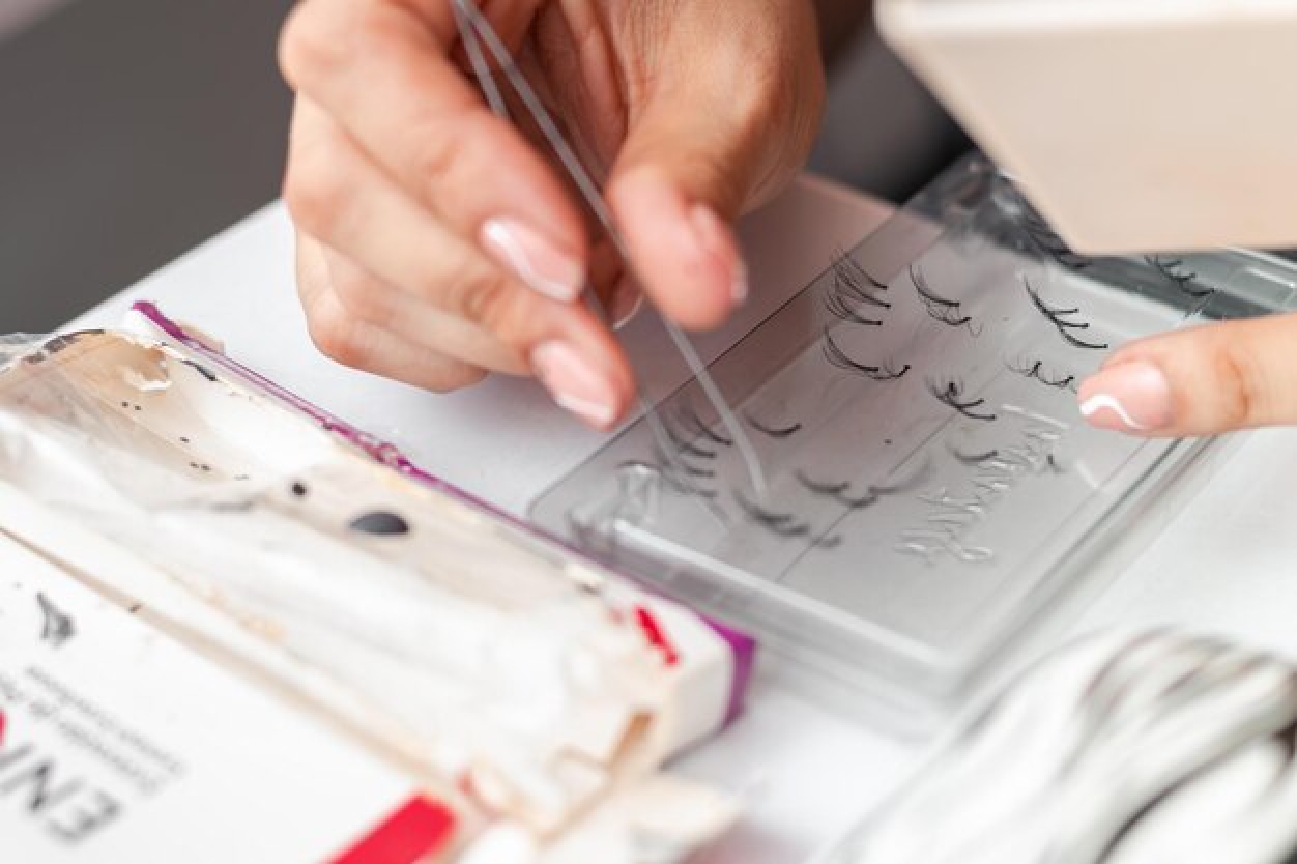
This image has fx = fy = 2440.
Input: The spot at (908,23) and the black eyelash @ (856,365): which of them is farther from the lens?
Output: the black eyelash @ (856,365)
Input: What's the z-distance of the spot at (916,436) from the camera?
Output: 33.8 cm
Input: Give the depth of the spot at (434,535) relative to the camera.
Output: 30.8 cm
Input: How far away from the viewer does the spot at (139,589) sit?
Output: 31.0 cm
Input: what is distance between the spot at (434,535) and the black eyelash @ (856,365)
Output: 7.5 cm
